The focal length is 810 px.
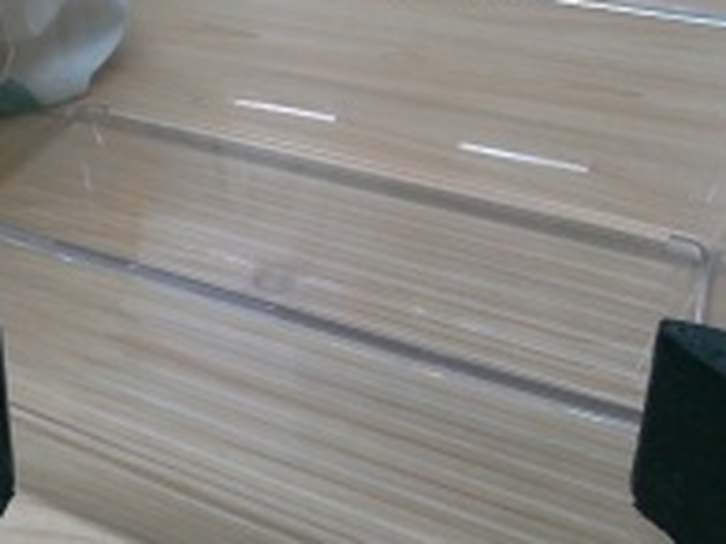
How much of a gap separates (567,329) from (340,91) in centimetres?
15.9

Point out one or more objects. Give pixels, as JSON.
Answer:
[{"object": "clear plastic tray", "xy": [303, 292]}]

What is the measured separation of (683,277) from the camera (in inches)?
11.01

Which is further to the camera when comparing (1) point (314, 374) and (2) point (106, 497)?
(1) point (314, 374)

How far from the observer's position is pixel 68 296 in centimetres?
25.9

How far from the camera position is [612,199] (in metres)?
0.310

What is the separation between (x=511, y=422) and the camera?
0.228m

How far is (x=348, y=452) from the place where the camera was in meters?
0.219

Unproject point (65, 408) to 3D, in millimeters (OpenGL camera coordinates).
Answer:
(-86, -39, -224)

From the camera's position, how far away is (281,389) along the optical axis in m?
0.235

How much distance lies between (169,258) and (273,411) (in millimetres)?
77

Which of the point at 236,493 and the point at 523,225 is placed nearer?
the point at 236,493

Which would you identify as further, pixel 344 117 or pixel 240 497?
pixel 344 117

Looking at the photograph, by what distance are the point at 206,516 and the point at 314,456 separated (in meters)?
0.033

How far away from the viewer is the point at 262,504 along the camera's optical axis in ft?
0.672

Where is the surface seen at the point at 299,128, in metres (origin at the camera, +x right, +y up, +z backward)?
(-0.027, 0.059, -0.339)

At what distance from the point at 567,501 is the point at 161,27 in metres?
0.307

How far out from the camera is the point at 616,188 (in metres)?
0.315
